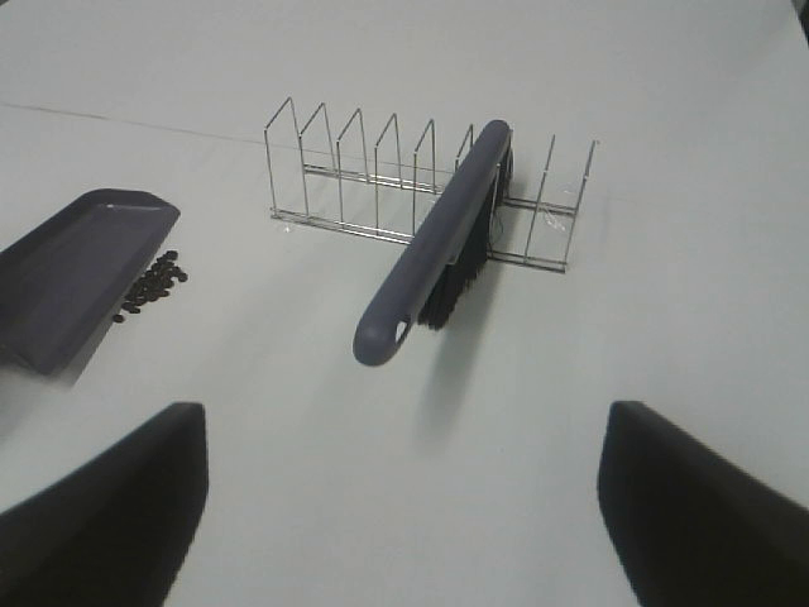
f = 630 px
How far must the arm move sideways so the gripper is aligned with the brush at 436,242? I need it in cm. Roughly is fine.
Right: 3 cm
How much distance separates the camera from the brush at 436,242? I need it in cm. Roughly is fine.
45 cm
